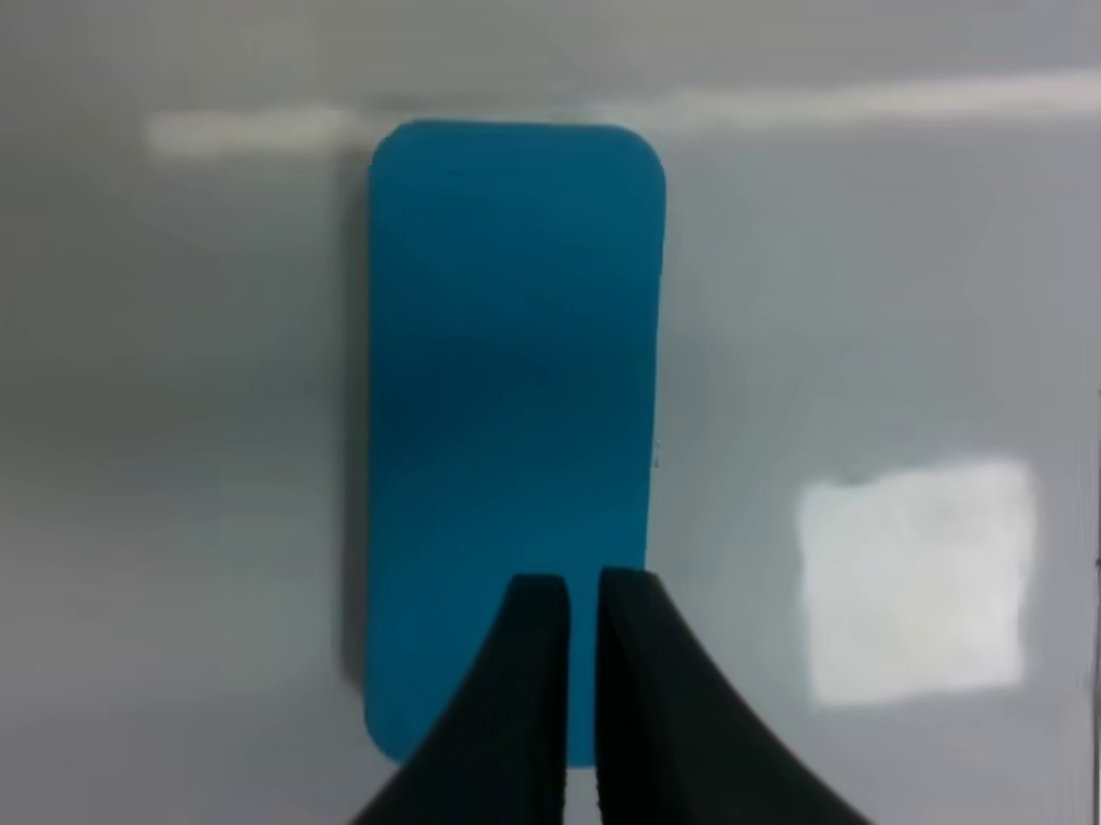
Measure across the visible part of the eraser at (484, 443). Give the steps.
True size ≈ 5.0 cm
Edge pixels: (369, 440), (652, 449)
Size in the image = √((652 - 369)² + (449 - 440)²) = 283 px
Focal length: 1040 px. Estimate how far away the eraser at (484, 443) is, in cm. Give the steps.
Distance = focal length × true size / size in the image = 1040 × 5.0 / 283 = 18.4 cm
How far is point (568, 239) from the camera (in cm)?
18.0
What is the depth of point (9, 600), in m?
0.208
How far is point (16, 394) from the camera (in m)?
0.205
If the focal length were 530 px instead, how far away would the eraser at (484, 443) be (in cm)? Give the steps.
Distance = focal length × true size / size in the image = 530 × 5.0 / 283 = 9.4 cm
